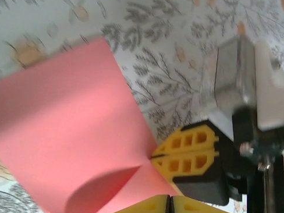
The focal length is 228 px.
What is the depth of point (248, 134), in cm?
9.7
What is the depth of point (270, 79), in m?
0.096
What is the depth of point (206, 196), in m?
0.168
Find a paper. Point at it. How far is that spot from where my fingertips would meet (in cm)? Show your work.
Where the fingertips would meet: at (170, 205), depth ~ 9.4 cm
Paper: at (59, 134), depth ~ 15.1 cm
Forward = object depth - fingertip depth = 15.1 - 9.4 = 5.7 cm
Right of the fingertips ~ -7.3 cm
Down from the fingertips ~ -2.7 cm
Total distance = sqrt(forward**2 + right**2 + down**2) = sqrt(5.7**2 + (-7.3)**2 + (-2.7)**2) = 9.6 cm
